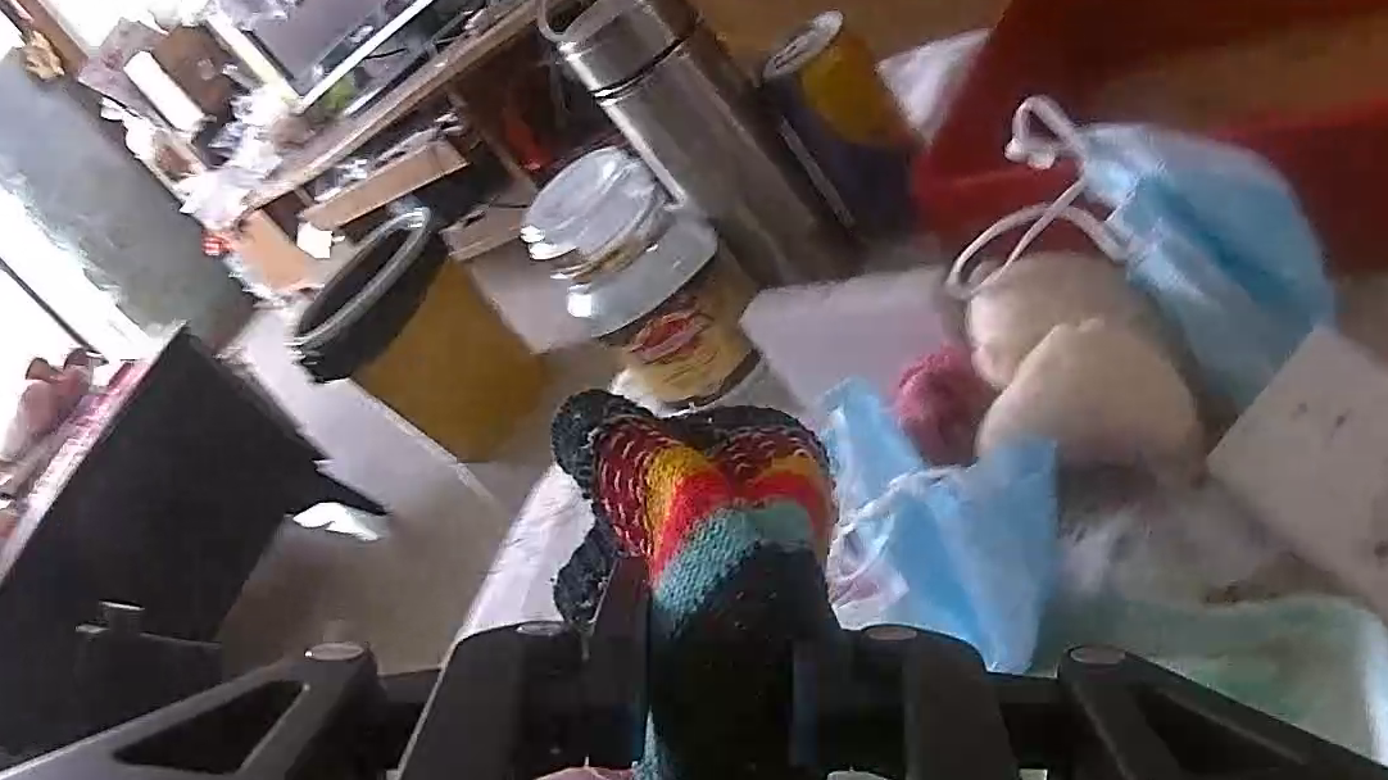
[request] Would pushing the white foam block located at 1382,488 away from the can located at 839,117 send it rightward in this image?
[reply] Yes.
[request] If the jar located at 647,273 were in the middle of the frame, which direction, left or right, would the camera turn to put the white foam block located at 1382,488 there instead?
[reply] Right.
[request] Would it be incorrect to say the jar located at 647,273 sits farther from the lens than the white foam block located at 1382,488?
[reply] No.
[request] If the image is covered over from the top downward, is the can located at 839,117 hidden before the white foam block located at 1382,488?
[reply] Yes.
